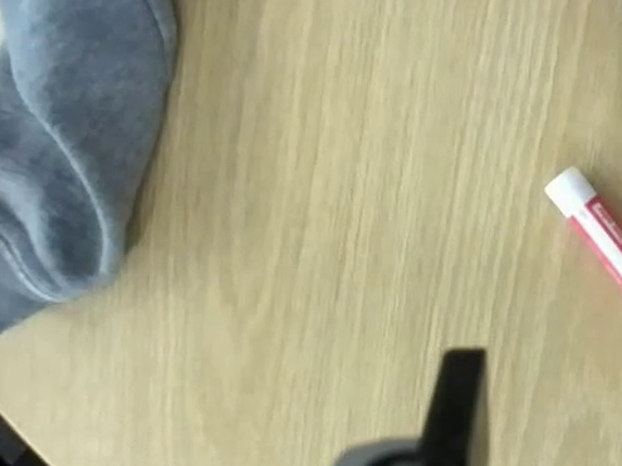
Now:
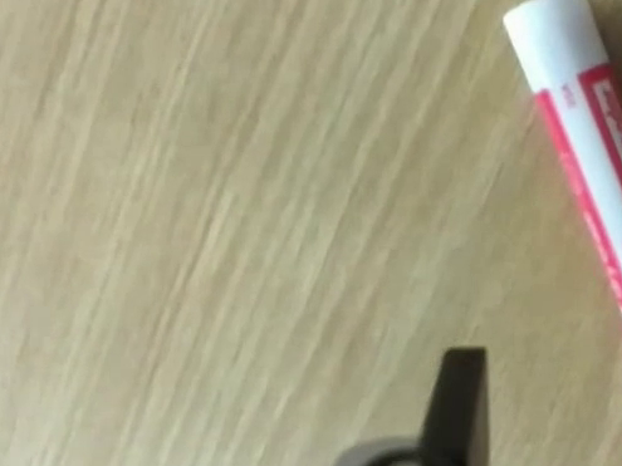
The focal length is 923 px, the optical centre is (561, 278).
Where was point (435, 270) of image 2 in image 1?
[544, 316]
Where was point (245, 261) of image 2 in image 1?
[451, 339]
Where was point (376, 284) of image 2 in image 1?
[518, 331]
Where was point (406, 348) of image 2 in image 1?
[541, 359]
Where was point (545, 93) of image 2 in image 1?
[572, 216]
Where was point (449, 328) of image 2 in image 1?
[559, 343]
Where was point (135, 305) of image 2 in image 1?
[401, 378]
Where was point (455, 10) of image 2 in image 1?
[522, 192]
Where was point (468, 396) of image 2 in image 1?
on the gripper
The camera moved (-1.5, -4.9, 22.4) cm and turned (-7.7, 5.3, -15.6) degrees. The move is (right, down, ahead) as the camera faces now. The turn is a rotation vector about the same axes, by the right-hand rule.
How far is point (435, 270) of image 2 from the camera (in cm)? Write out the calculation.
In image 1: (544, 316)
Lens distortion: small
With the camera's turn undone = (544, 316) rotated by (7.7, -5.3, 15.6) degrees = (466, 175)
Shift in y = 175 - 270 = -95 px
Pixels from centre = 175 - 278 = -103 px
Depth = (focal length * move down - pixels from centre * move ahead) / shift = (923 * (-4.9) - (-103) * 22.4) / (-95) = (-4522.7 - (-2307.2)) / (-95) = -2215.5 / (-95) = 23.3 cm
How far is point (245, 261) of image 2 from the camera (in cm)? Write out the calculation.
In image 1: (451, 339)
Lens distortion: small
With the camera's turn undone = (451, 339) rotated by (7.7, -5.3, 15.6) degrees = (368, 172)
Shift in x = 368 - 245 = 123 px
Pixels from centre = 368 - 561 = -193 px
Depth = (focal length * move right - pixels from centre * move ahead) / shift = (923 * (-1.5) - (-193) * 22.4) / 123 = (-1384.5 - (-4323.2)) / 123 = 2938.7 / 123 = 23.9 cm
